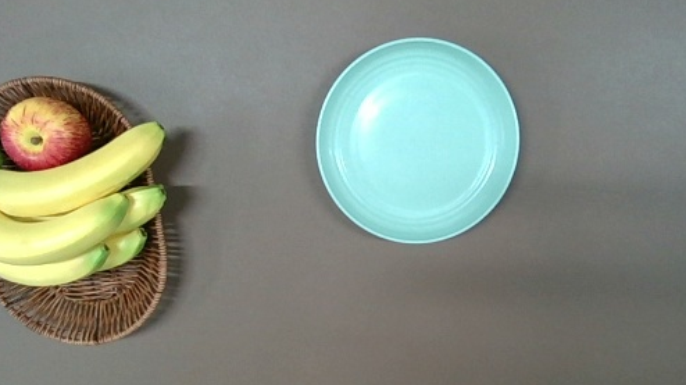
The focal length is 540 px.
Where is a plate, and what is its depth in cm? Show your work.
Position in the image: (418, 120)
Endpoints: (417, 38), (417, 242)
Apparent size = 242 - 38 = 204 px
Physical size: about 19.9 cm
Distance = focal length * physical size / apparent size = 540 * 19.9 / 204 = 52.7 cm
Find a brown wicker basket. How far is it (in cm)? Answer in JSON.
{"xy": [93, 310], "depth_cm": 59.5}
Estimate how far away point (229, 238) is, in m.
0.582
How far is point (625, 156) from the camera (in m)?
0.546
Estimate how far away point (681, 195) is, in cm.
55.3
